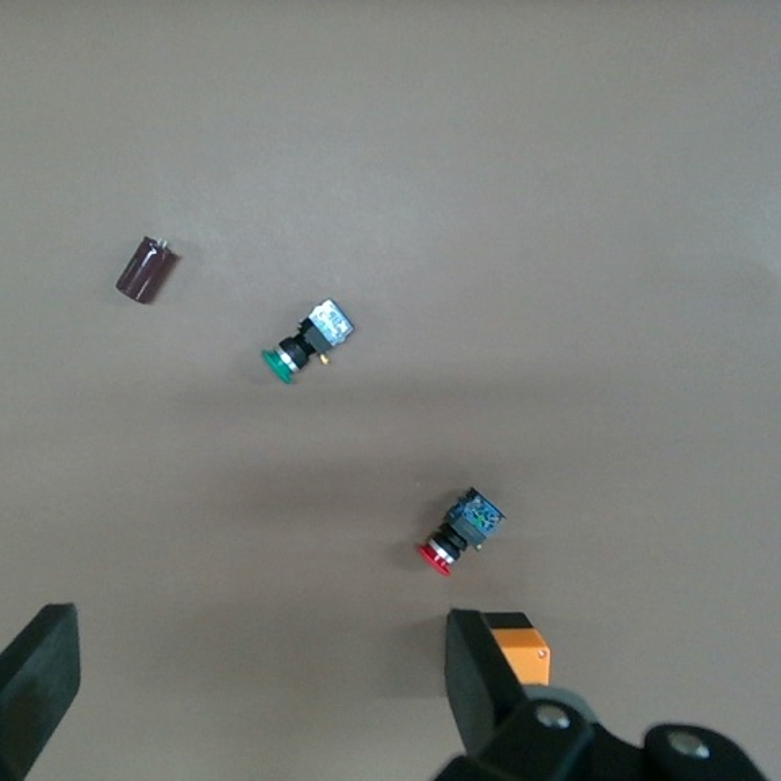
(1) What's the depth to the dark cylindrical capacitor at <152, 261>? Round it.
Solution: 21 inches
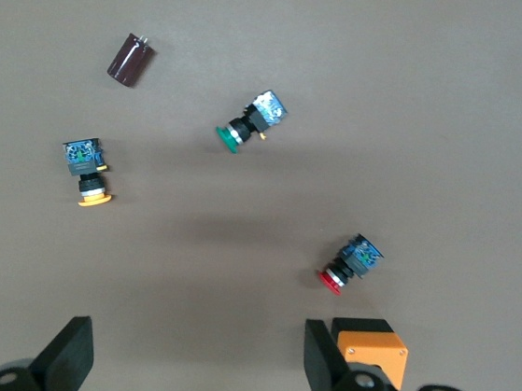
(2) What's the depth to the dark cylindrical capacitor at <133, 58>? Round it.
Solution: 16 inches
